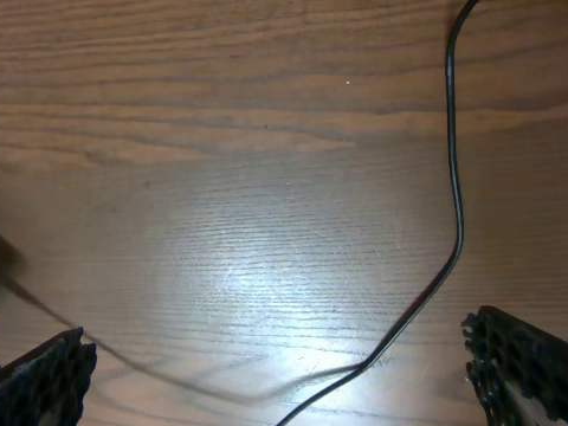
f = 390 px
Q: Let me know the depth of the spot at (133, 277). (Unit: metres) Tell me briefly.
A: It's about 0.324 m away.
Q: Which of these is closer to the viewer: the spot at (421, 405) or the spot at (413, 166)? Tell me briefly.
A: The spot at (413, 166) is nearer.
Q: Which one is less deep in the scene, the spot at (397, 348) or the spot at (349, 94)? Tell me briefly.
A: Looks like the spot at (349, 94).
